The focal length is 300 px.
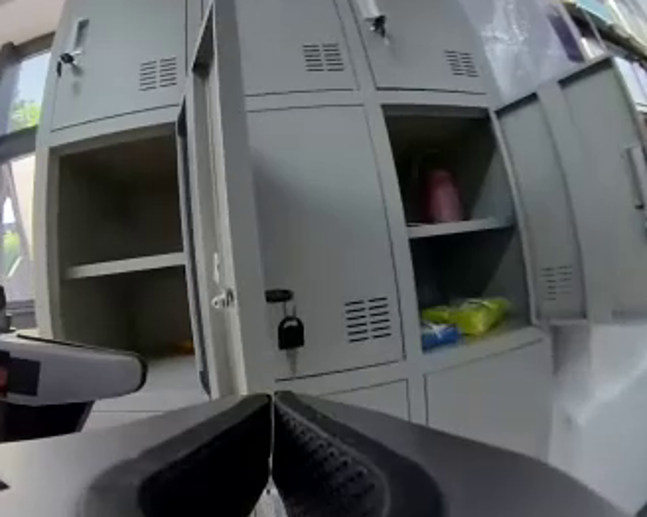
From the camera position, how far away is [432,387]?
459mm

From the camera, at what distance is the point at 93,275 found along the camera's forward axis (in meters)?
0.410

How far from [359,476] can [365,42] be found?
0.625m

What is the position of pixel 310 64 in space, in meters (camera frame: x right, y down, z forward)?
(-0.014, -0.337, 0.463)

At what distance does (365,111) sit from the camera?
0.474m

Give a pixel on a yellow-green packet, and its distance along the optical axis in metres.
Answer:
[468,314], 0.547 metres

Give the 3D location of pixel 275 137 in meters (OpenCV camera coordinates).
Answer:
(-0.072, -0.191, 0.442)

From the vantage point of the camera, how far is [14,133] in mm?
918

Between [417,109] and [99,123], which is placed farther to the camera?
[417,109]

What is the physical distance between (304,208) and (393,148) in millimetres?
355

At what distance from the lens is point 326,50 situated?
1.546 ft

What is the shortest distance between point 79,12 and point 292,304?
0.734m

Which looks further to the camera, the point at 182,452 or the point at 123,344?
the point at 123,344

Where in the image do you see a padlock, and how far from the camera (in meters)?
(287, 326), 0.419 meters

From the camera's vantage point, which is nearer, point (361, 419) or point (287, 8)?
point (361, 419)

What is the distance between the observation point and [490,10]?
22.04 inches

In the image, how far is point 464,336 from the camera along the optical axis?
524 mm

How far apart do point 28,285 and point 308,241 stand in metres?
1.386

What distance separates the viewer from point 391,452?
0.070 meters
